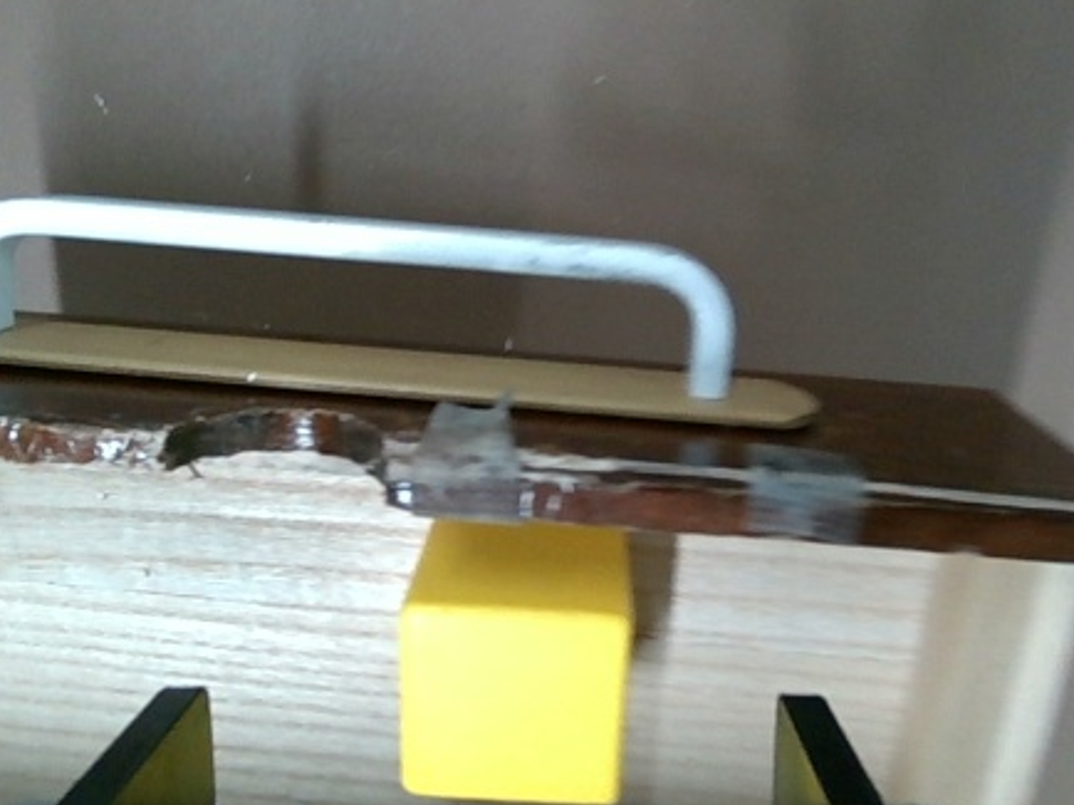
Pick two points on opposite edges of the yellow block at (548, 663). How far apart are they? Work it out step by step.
Actual span ≈ 5.0 cm
Opposite edges: (402, 656), (627, 667)
Span in the image = √((627 - 402)² + (667 - 656)²) = 225 px
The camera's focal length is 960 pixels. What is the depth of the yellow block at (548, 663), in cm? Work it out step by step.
Distance = focal length · actual span / span in the image = 960 · 5.0 / 225 = 21.3 cm
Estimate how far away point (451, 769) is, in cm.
22.1
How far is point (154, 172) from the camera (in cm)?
34.6
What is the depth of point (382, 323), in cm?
36.1
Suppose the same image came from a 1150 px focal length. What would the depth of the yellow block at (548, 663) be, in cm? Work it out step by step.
Distance = focal length · actual span / span in the image = 1150 · 5.0 / 225 = 25.6 cm
